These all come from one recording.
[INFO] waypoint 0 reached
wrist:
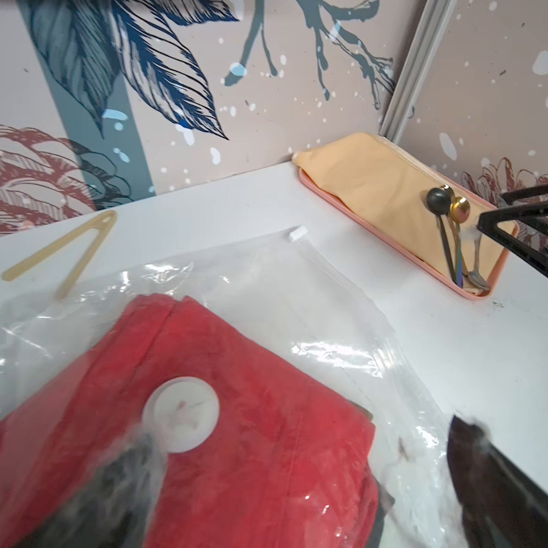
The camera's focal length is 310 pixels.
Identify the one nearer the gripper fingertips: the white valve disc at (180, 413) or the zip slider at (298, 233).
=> Go with the white valve disc.
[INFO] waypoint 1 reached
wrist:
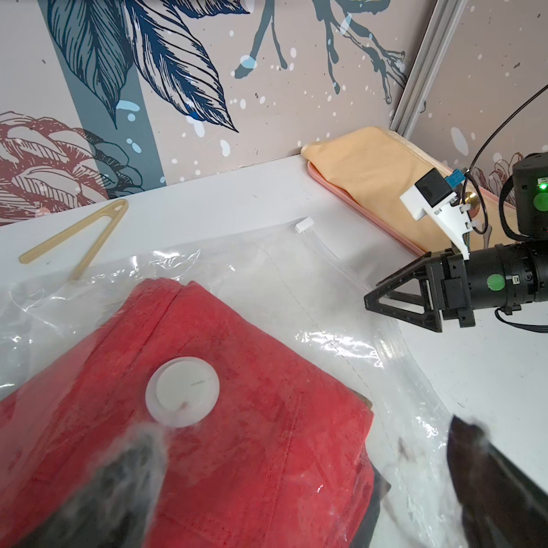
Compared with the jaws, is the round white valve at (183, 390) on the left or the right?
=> The round white valve at (183, 390)? left.
